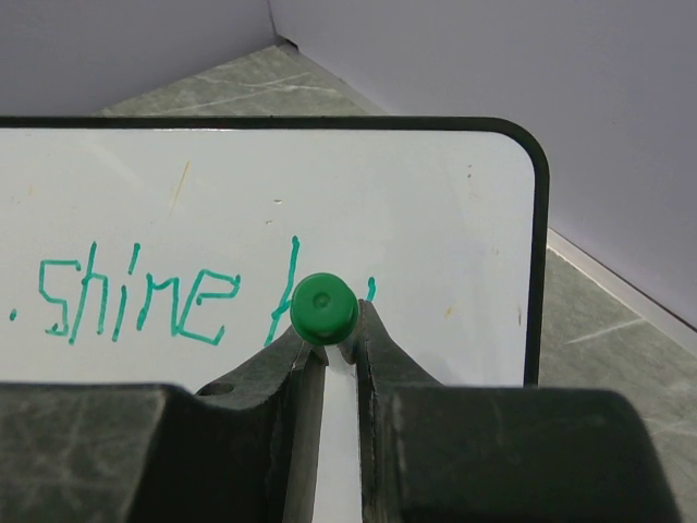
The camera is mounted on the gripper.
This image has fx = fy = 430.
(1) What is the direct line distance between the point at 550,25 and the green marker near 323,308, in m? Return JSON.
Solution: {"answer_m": 0.330}
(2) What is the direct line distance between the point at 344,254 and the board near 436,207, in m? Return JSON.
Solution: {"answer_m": 0.044}
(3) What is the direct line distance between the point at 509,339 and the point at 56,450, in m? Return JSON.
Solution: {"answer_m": 0.170}
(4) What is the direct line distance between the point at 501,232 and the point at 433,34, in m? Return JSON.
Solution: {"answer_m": 0.322}
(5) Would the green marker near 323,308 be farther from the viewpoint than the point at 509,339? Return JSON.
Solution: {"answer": false}
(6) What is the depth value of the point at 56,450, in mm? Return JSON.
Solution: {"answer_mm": 32}
